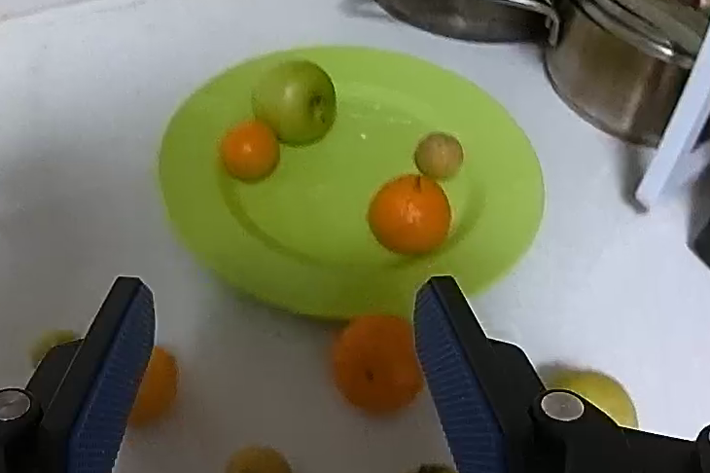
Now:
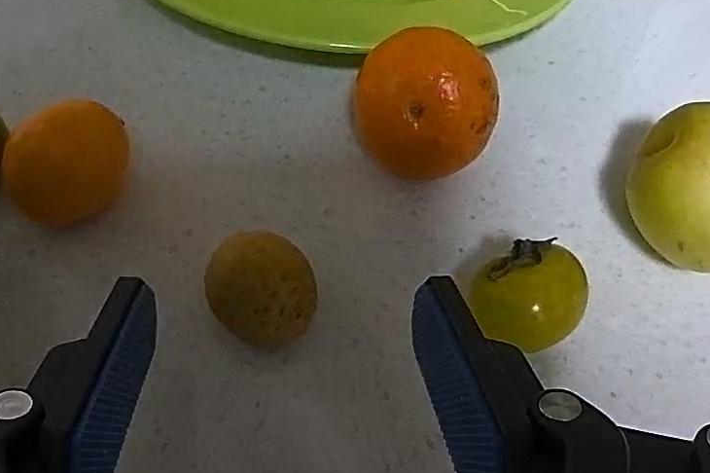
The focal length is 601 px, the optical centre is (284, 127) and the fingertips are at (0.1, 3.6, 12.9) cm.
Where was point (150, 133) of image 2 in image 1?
[187, 362]
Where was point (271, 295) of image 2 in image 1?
out of view
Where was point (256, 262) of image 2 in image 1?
[255, 466]
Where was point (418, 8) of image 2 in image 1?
[394, 273]
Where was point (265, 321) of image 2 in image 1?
out of view
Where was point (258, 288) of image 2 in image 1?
out of view
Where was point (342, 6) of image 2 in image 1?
[336, 270]
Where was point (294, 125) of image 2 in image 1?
[290, 371]
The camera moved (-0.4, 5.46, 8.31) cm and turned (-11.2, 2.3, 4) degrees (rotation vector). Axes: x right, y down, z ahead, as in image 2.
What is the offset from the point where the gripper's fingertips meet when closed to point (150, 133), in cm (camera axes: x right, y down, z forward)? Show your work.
In image 1: (187, 362)
Lens distortion: too large to triangulate
Depth ≈ 18.9 cm
Right of the camera = (x − centre x) × depth / focal length = (150 − 284) × 18.9 / 601 = -4.2 cm
Down from the camera = (y − centre y) × depth / focal length = (133 − 127) × 18.9 / 601 = 0.2 cm
From the fingertips = (right, down, depth) − fingertips = (-4.2, 0.2, 18.9) − (0.1, 3.6, 12.9) = (-4.3, -3.4, 6.0) cm
Between the fingers? no
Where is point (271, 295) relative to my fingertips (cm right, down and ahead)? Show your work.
In image 1: out of view, so can't triangulate
Depth ≈ 13.3 cm
Right of the camera = (x − centre x) × depth / focal length = (271 − 284) × 13.3 / 601 = -0.3 cm
Down from the camera = (y − centre y) × depth / focal length = (295 − 127) × 13.3 / 601 = 3.7 cm
From the fingertips = (right, down, depth) − fingertips = (-0.3, 3.7, 13.3) − (0.1, 3.6, 12.9) = (-0.4, 0.1, 0.4) cm
Between the fingers? yes
